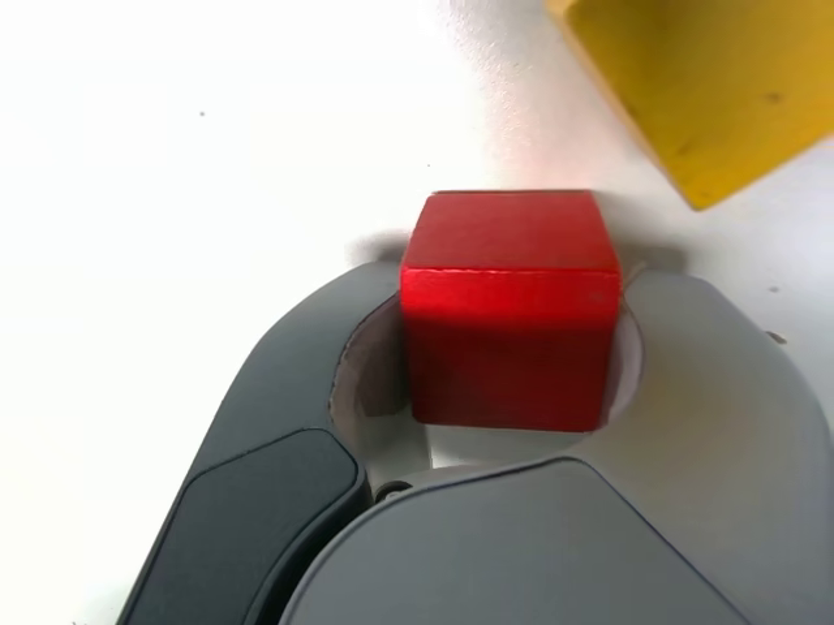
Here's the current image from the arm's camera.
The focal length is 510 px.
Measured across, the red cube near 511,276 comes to 1.6 in.
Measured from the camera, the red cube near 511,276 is 3.6 in away.
